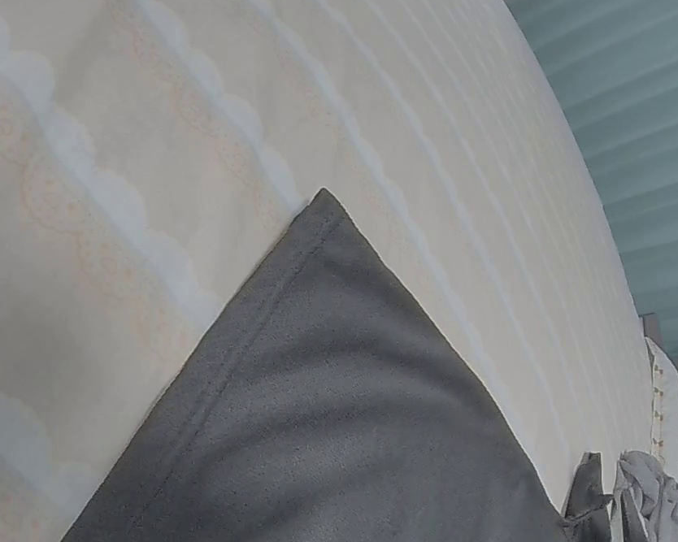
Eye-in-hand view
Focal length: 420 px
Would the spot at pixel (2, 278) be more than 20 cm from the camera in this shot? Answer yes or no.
No
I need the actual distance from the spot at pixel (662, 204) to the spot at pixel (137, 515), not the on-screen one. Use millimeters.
1780 mm
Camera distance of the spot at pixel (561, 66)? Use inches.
49.8 in
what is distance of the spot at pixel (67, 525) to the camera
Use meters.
0.092 m
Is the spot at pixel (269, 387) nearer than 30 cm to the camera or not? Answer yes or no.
Yes
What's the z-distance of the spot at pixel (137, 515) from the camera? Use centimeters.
10.6 cm
